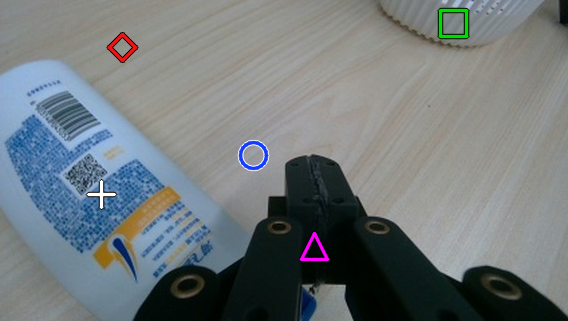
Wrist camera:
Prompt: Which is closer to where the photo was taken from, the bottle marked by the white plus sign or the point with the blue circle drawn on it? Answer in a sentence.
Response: Depth-wise, of the bottle marked by the white plus sign and the point with the blue circle drawn on it, the nearer is the bottle marked by the white plus sign.

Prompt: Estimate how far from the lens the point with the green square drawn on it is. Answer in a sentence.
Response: The image puts the point with the green square drawn on it at a depth of 21.1 cm.

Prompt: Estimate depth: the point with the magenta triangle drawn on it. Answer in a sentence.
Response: In camera coordinates, the point with the magenta triangle drawn on it has a depth of 7.8 cm.

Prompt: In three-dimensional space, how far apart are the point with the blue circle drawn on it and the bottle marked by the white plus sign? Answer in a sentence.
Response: Between the point with the blue circle drawn on it and the bottle marked by the white plus sign, the distance is 7.7 cm.

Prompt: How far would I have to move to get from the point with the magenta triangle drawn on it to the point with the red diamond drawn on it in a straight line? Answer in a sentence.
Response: In the real scene, the point with the magenta triangle drawn on it and the point with the red diamond drawn on it are separated by 18.8 cm, point to point.

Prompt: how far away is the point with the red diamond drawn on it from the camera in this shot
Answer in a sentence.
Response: From the lens, the point with the red diamond drawn on it is about 19.1 cm away.

